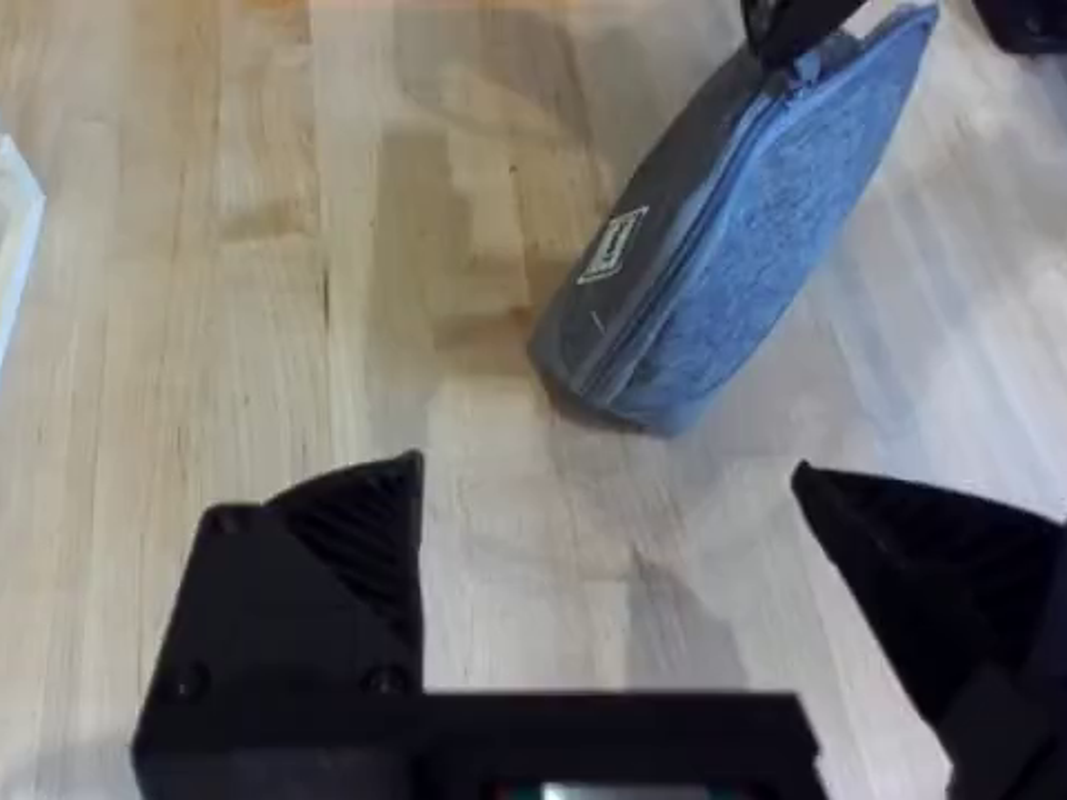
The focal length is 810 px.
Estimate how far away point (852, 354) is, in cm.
35.4
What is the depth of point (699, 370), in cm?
29.7
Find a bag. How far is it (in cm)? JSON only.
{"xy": [739, 232], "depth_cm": 27.4}
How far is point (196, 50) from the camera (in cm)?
39.1
